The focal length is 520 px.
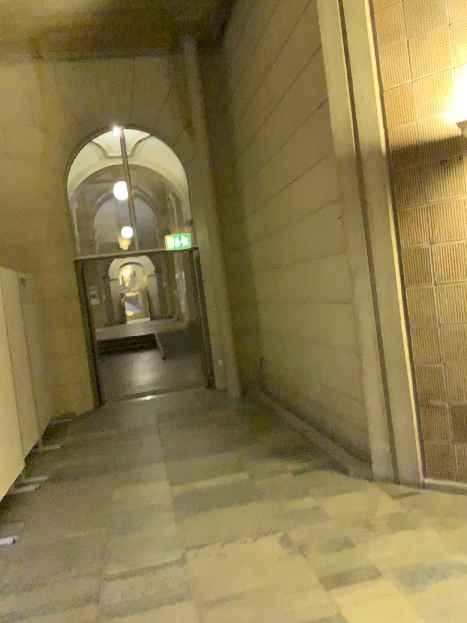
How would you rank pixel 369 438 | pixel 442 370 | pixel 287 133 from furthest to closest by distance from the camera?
pixel 287 133
pixel 369 438
pixel 442 370

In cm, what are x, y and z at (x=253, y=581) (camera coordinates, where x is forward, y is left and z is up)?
(256, -10, -136)

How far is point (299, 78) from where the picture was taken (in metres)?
4.57

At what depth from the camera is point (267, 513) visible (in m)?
3.32

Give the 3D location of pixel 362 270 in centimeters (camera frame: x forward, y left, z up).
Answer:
(352, -88, 23)

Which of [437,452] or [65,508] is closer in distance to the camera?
[437,452]

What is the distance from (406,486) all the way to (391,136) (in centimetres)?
229

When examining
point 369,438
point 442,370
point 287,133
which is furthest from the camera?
point 287,133

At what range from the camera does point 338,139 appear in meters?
3.51

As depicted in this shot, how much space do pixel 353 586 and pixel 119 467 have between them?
266 cm

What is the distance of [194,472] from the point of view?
427cm

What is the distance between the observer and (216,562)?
2789 millimetres

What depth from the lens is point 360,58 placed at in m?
3.36

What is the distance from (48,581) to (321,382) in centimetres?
287

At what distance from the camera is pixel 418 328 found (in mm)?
3359

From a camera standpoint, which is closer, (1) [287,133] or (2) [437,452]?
(2) [437,452]

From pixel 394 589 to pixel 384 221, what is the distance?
2.11 metres

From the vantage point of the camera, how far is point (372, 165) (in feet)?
11.1

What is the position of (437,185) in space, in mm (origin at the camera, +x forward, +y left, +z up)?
(3156, -1247, 727)

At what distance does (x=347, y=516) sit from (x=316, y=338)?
2.02 metres

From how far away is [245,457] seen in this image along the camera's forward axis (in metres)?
4.51

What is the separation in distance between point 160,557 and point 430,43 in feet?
11.1

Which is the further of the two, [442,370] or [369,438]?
[369,438]
